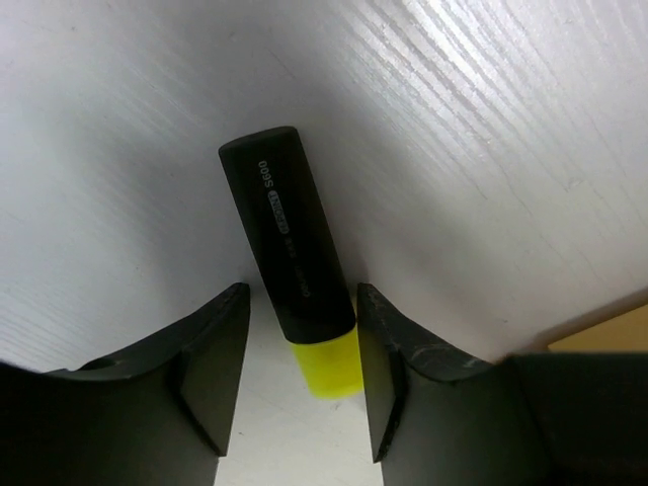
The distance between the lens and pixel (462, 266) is 14.5 centimetres.
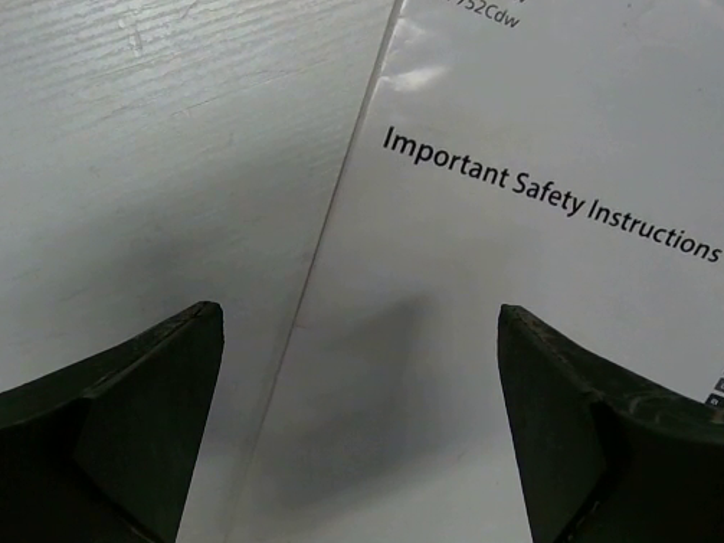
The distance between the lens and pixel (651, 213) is 20.5 centimetres.
